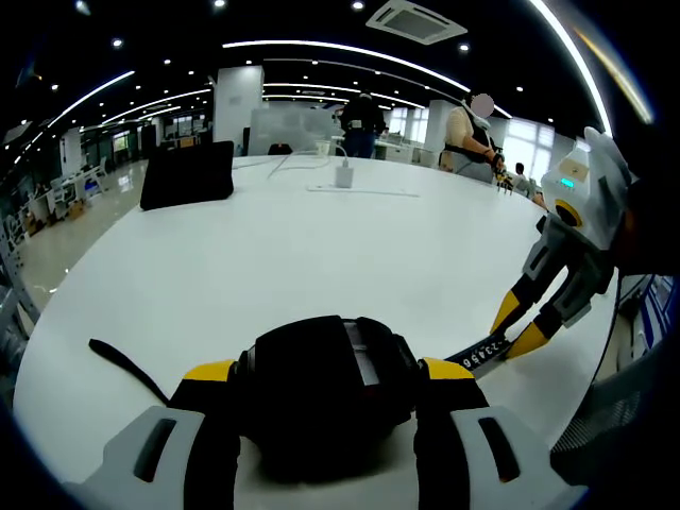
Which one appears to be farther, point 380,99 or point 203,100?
point 380,99

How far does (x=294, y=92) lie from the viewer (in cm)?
486.7

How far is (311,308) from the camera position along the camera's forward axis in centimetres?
20.3

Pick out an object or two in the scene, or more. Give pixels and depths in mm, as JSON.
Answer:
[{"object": "black tape measure case", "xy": [320, 398], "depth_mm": 60}]

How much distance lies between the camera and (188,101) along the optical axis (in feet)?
12.021

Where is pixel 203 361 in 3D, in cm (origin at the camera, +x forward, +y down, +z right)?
(13.8, 8.0, -10.0)

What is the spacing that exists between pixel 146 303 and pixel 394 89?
6.950m

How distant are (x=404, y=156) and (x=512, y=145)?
375.3 cm

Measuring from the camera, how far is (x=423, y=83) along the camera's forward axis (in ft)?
12.377

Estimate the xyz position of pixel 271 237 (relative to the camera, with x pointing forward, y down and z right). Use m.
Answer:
(0.304, -0.029, -0.088)

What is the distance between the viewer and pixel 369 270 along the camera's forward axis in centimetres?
26.2

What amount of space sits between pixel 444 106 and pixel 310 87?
3679 millimetres

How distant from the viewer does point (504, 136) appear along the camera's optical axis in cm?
401.5

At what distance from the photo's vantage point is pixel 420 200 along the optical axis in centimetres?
54.4

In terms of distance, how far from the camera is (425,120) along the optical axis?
5.033 m

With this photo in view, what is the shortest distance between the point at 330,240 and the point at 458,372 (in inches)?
9.92

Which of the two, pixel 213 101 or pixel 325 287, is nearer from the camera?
pixel 325 287

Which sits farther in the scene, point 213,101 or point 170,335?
point 213,101
